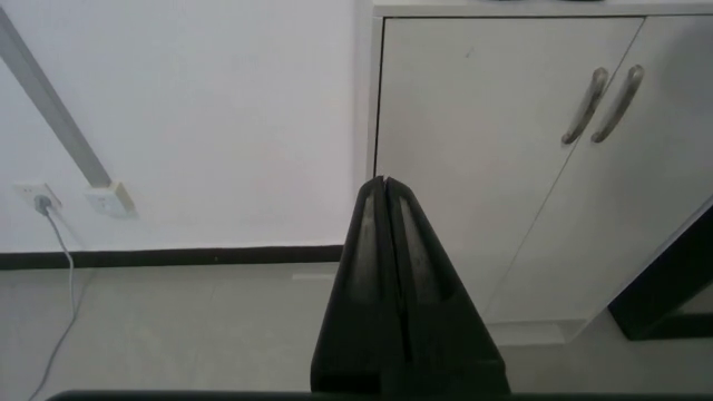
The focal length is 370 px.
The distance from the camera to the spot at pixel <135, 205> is 0.790 meters.
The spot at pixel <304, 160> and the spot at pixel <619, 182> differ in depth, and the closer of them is the spot at pixel <619, 182>.
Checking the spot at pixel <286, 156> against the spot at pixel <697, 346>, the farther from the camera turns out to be the spot at pixel <697, 346>.
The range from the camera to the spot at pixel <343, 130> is 0.683 meters.
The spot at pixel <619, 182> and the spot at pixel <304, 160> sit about 0.522 meters from each other.
